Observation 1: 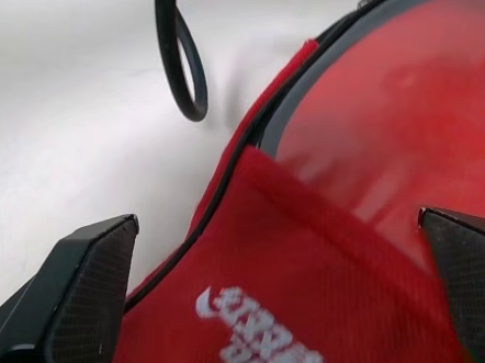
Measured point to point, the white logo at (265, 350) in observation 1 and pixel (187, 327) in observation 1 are 2.0cm apart.
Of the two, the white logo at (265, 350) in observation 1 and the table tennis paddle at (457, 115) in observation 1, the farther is the table tennis paddle.
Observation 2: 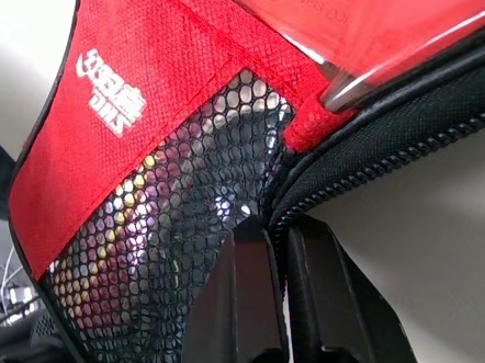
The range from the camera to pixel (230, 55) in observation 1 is 17.9cm.
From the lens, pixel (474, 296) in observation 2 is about 9.5cm away.
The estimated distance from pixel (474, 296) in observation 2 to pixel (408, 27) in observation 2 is 5.9cm.
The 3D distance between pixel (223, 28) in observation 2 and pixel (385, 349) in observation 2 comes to 7.2cm.
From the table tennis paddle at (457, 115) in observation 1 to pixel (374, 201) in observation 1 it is 3.6cm.
